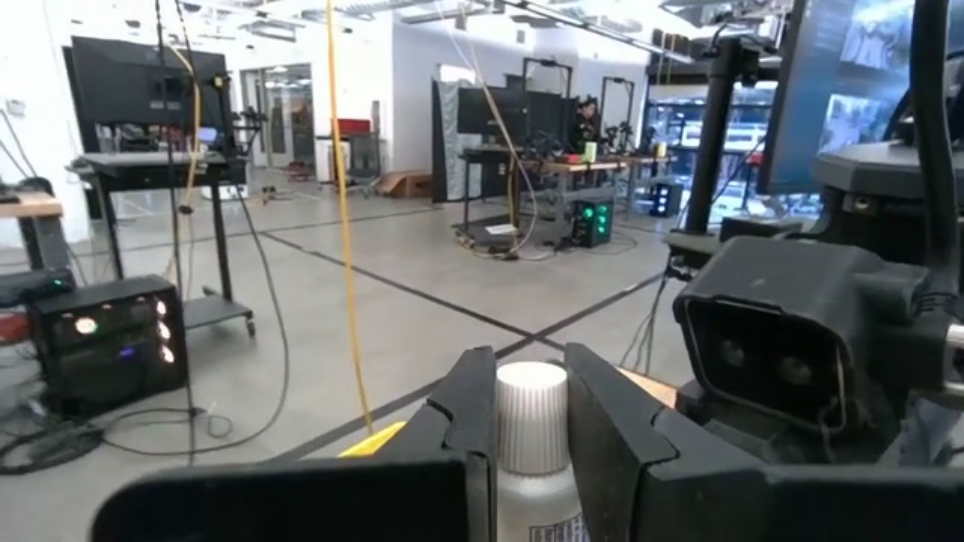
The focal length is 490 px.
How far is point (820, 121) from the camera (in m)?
0.83
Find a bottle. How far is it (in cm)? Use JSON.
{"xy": [539, 511], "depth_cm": 9.5}
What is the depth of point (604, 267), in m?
4.46
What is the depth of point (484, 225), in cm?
533.5
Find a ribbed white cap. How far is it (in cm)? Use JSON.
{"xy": [533, 393], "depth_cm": 9.4}
